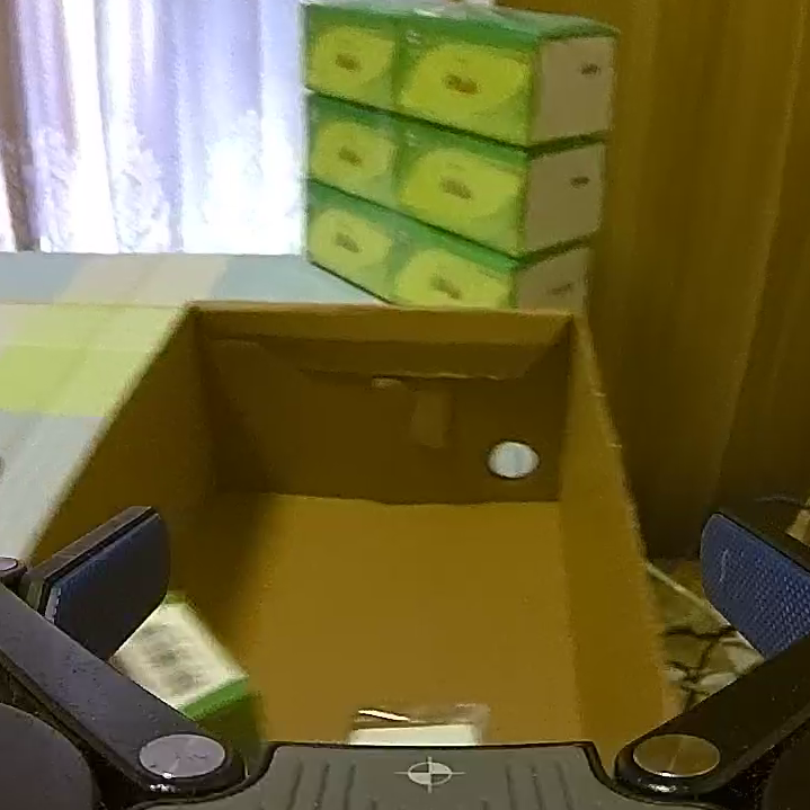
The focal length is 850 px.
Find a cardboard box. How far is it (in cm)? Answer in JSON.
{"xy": [521, 78], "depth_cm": 53.1}
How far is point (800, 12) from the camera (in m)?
0.692
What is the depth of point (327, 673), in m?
0.370
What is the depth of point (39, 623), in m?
0.073
